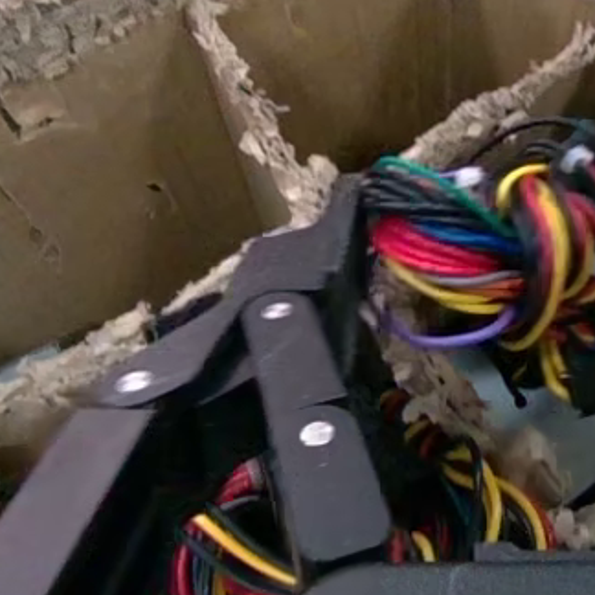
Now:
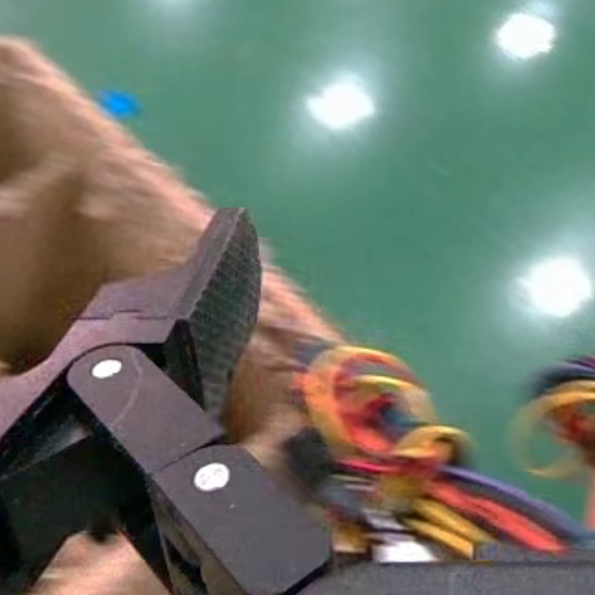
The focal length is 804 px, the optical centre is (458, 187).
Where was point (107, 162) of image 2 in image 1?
out of view
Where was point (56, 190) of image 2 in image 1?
[564, 81]
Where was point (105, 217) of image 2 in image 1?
out of view
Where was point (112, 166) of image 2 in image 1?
out of view
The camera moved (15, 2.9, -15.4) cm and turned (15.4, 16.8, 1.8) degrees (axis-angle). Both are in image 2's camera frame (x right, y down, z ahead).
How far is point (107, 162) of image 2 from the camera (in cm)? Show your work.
In image 1: out of view, so can't triangulate
Depth by eye: about 35.8 cm
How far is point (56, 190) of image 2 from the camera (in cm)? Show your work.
In image 1: (564, 81)
Lens distortion: small
Corrected for the turn = (564, 81) rotated by (-15.4, -16.8, -1.8) degrees = (325, 300)
Shift in x = 325 - 56 = 269 px
Pixels from centre = 325 - 458 = -133 px
Depth = (focal length * move right - pixels from centre * move ahead) / shift = (804 * 15 - (-133) * (-15.4)) / 269 = (12060 - 2048.2) / 269 = 10011.8 / 269 = 37.2 cm
